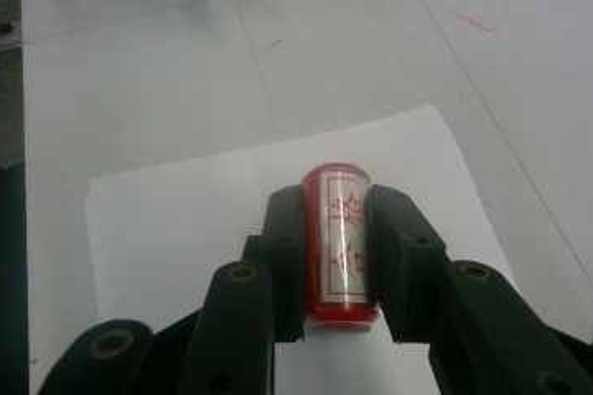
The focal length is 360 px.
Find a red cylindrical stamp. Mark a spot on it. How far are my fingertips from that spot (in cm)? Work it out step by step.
Where the fingertips would meet: pixel (332, 217), depth ≈ 11.2 cm
Red cylindrical stamp: pixel (341, 310), depth ≈ 8.6 cm
Ahead = object depth - fingertip depth = 8.6 - 11.2 = -2.6 cm
Right of the fingertips ≈ 0.0 cm
Down from the fingertips ≈ 2.1 cm
Straight-line distance = √(ahead² + right² + down²) = √((-2.6)² + 0.0² + 2.1²) = 3.3 cm
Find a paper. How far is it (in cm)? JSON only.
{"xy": [175, 213], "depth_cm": 14.0}
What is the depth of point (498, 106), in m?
0.158
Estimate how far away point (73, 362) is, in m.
0.053
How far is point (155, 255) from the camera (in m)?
0.133
